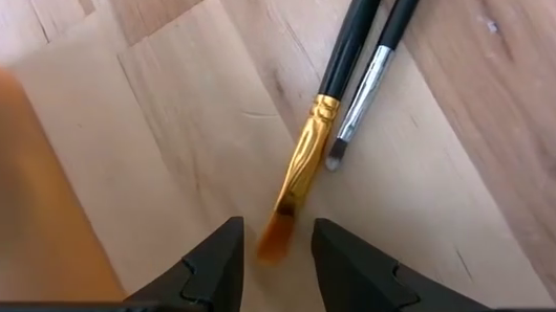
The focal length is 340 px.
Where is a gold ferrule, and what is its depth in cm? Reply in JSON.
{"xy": [307, 155], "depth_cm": 10.6}
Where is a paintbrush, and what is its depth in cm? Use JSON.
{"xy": [357, 25], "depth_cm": 10.0}
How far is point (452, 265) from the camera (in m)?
0.098
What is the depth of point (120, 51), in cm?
12.3
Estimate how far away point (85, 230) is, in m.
0.122
